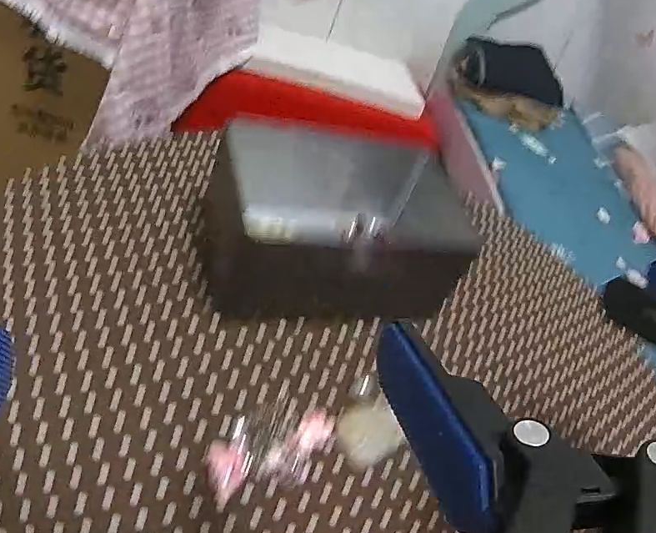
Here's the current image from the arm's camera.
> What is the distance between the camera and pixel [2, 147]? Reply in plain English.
The z-distance from the camera to pixel [2, 147] is 962 millimetres.
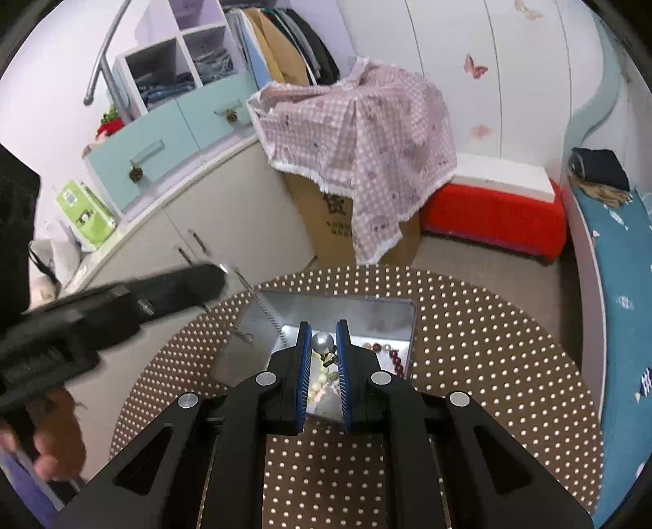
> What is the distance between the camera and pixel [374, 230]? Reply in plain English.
The z-distance from the camera to pixel [374, 230] is 762 millimetres.
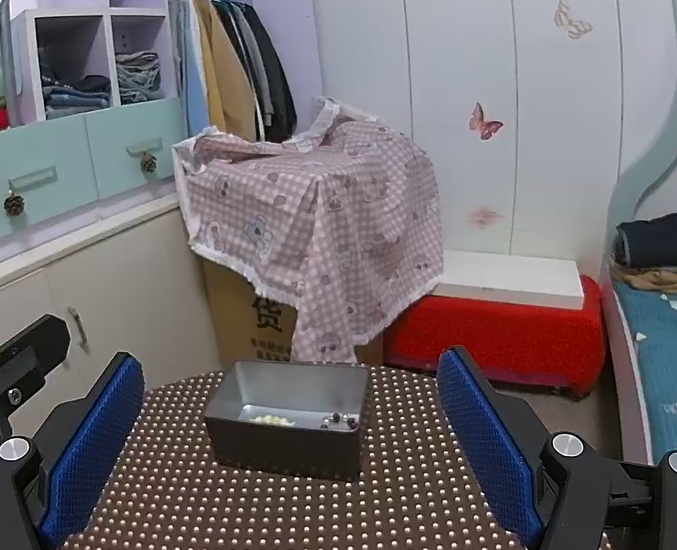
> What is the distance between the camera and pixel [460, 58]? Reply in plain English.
The z-distance from the camera to pixel [460, 58] is 1402 millimetres.
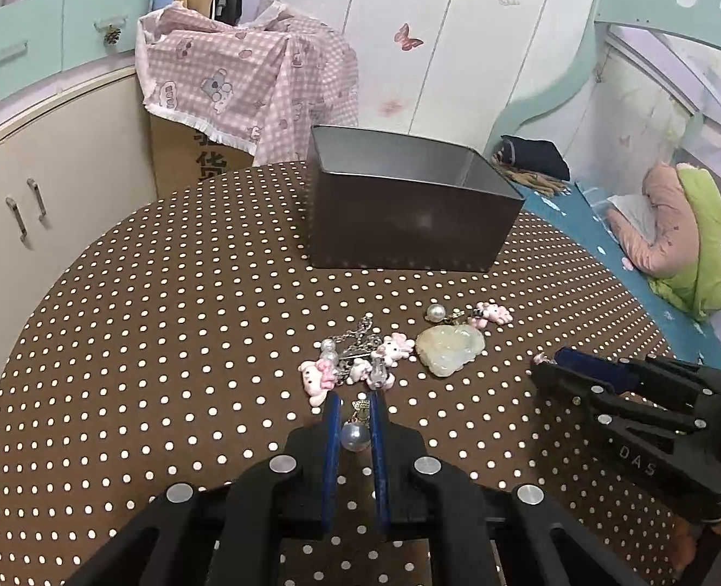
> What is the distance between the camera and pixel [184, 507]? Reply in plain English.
The z-distance from the camera to pixel [184, 507] is 55 millimetres.
